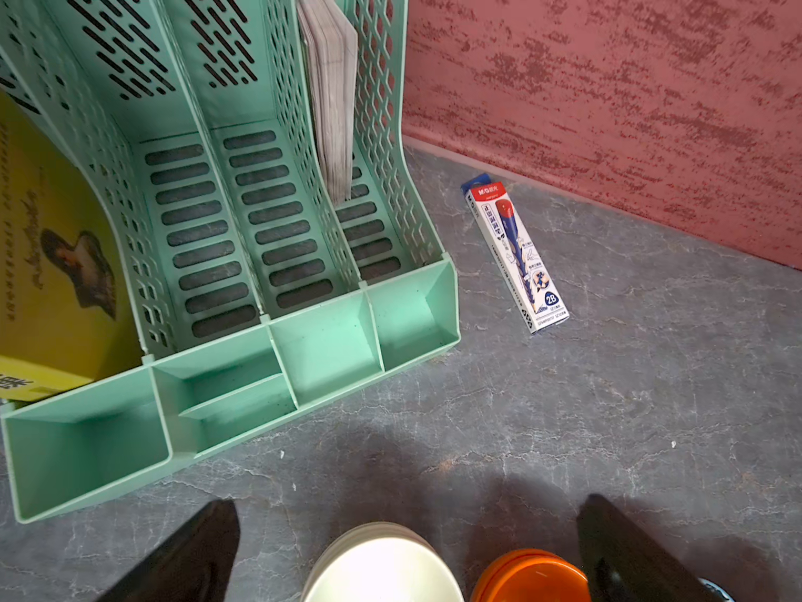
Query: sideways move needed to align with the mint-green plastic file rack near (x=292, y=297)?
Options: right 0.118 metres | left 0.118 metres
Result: left 0.118 metres
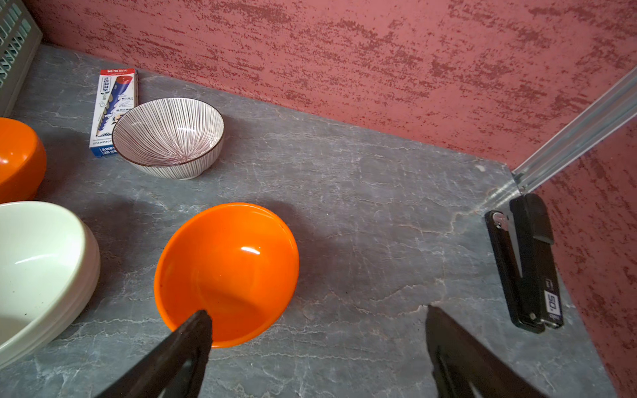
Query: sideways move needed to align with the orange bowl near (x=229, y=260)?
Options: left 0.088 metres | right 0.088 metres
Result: left 0.088 metres
